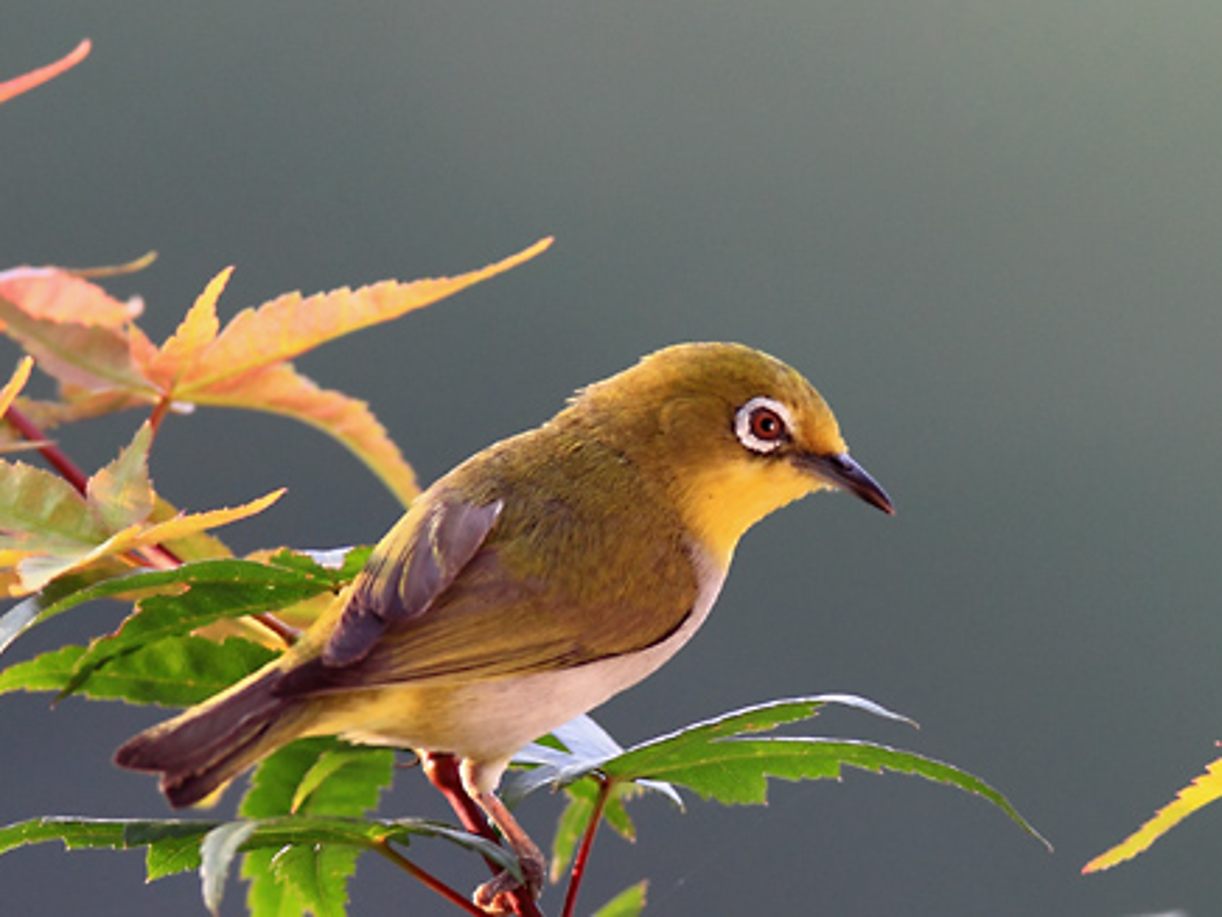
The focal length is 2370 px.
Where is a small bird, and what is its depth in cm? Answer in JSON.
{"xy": [533, 584], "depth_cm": 29.9}
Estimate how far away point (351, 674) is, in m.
0.28
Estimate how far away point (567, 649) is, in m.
0.30
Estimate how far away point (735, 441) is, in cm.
32.0
